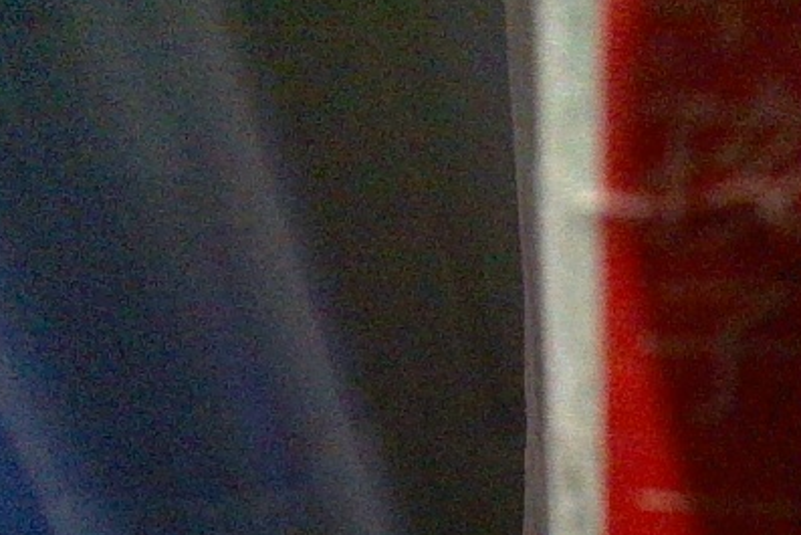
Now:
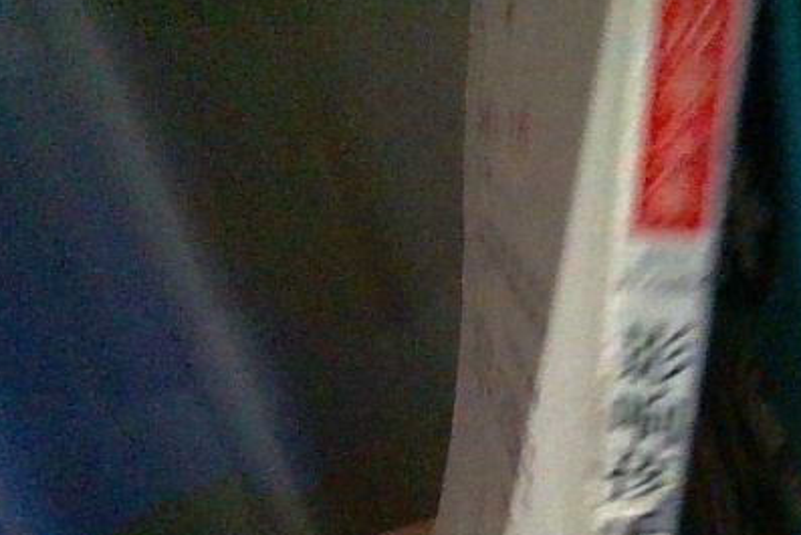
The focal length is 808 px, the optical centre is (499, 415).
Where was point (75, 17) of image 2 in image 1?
[230, 112]
